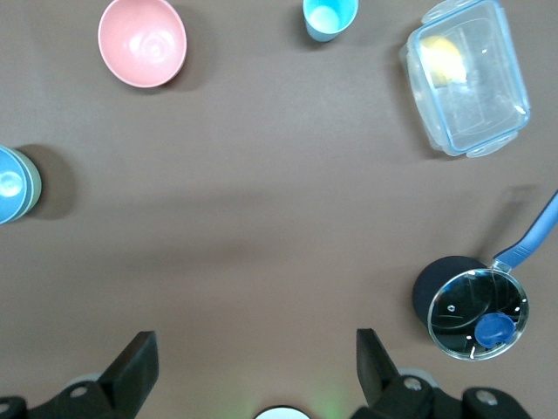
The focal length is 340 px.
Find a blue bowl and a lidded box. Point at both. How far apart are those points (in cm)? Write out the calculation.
Blue bowl: pixel (13, 195), depth ≈ 58.0 cm
Lidded box: pixel (466, 74), depth ≈ 53.2 cm
Offset across the image ≈ 78.3 cm
Depth offset = 58.0 − 53.2 = 4.8 cm
Distance = √(offset across the image² + depth offset²) = √(78.3² + 4.8²) = 78.4 cm
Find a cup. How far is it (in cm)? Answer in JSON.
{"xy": [330, 17], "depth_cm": 54.7}
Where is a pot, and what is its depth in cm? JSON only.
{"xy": [475, 310], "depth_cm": 56.7}
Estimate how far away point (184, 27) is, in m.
0.557
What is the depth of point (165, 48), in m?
0.562
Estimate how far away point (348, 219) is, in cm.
62.2
